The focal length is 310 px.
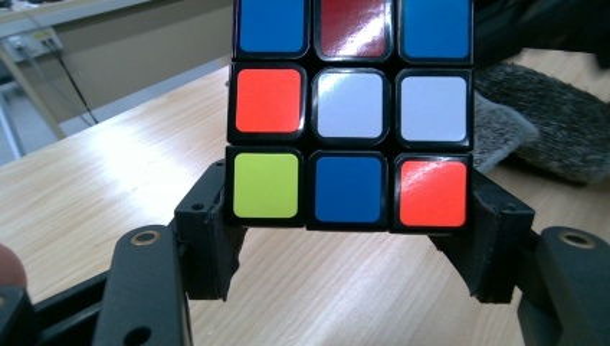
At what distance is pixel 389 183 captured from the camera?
0.080m

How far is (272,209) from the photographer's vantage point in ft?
0.261

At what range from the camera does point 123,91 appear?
1.406m

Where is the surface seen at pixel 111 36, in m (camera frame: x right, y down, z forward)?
(-0.815, -0.574, 1.305)

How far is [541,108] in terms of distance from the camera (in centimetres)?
22.9

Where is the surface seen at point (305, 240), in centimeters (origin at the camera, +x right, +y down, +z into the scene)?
(0.1, 4.6, 21.5)

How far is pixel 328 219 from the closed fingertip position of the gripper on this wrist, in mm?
34

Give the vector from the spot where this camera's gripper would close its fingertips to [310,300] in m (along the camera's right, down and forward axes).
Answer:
(-0.007, 0.066, 0.066)

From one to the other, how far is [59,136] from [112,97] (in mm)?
266

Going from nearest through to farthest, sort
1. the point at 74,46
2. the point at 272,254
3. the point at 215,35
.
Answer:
the point at 272,254 → the point at 74,46 → the point at 215,35

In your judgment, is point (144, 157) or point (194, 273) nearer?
point (194, 273)

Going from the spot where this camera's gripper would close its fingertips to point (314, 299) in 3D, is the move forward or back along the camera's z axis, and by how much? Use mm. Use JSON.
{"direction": "forward", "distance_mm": 66}

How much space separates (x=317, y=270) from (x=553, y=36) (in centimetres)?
17.6

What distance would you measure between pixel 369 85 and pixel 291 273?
0.145 meters

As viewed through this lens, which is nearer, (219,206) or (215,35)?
(219,206)

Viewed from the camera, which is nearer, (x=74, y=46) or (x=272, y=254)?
(x=272, y=254)

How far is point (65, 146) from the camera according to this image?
383mm

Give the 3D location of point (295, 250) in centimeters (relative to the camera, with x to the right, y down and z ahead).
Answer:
(-0.6, 5.1, 20.9)

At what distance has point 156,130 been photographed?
383mm

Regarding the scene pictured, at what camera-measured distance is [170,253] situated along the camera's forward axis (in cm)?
6.6

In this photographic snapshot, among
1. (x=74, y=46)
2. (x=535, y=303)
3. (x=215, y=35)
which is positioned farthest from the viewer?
(x=215, y=35)

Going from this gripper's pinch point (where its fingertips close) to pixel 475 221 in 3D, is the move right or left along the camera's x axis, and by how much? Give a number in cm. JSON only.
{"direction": "right", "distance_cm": 3.4}

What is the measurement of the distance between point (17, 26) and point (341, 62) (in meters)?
1.519

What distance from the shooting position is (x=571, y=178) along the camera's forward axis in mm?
215

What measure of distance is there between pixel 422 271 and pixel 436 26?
0.145 metres

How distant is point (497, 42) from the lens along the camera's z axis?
0.524ft
